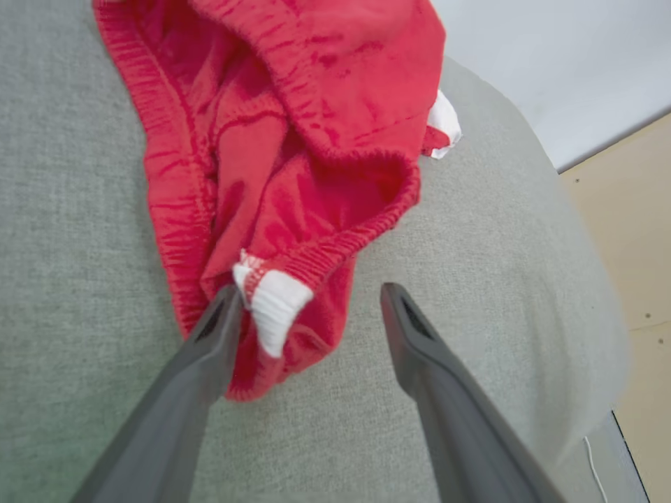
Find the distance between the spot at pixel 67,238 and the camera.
~94 mm.
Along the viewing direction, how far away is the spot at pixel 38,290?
~85 mm.
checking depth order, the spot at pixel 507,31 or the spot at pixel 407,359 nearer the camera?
The spot at pixel 407,359.
